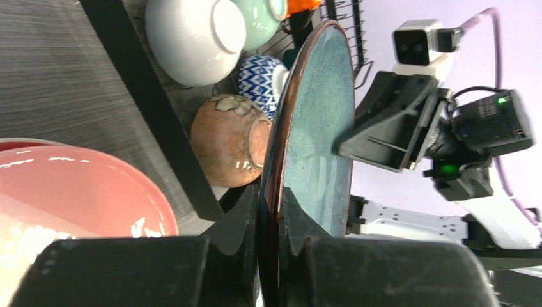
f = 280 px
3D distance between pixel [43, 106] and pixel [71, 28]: 7.7 centimeters
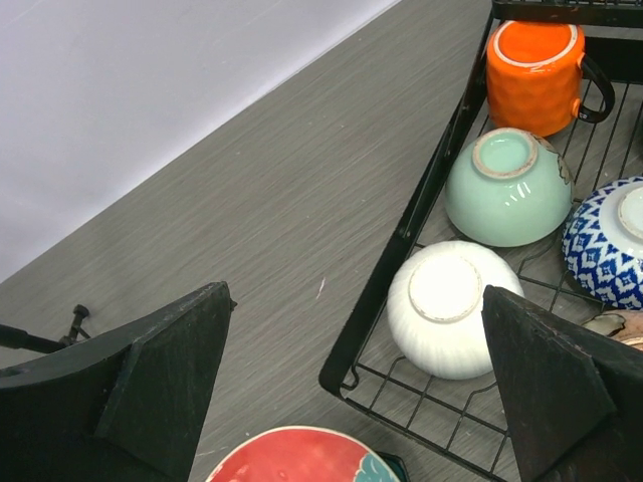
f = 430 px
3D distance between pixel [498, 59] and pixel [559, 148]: 11.4 centimeters
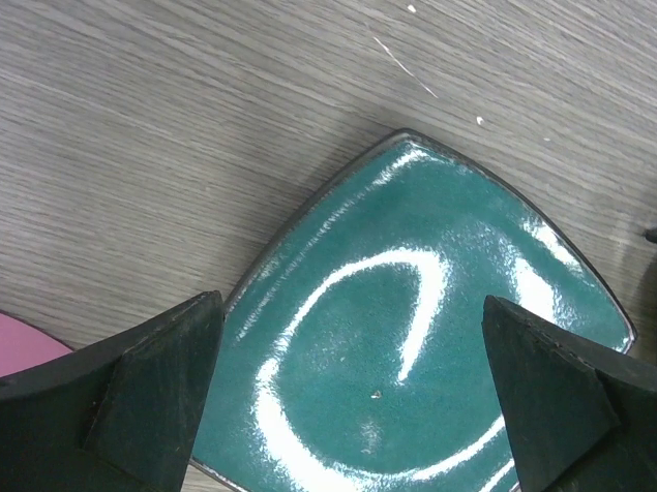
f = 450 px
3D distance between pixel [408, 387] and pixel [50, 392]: 17.0 centimeters
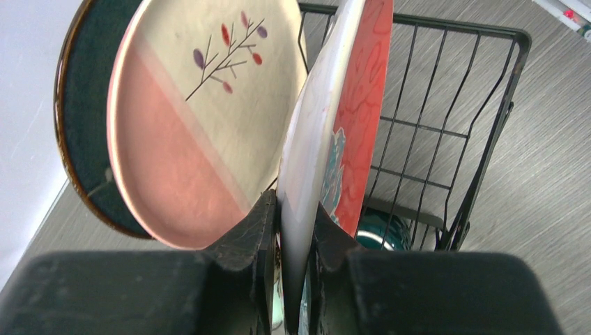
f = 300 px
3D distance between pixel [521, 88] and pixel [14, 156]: 70.8 centimeters
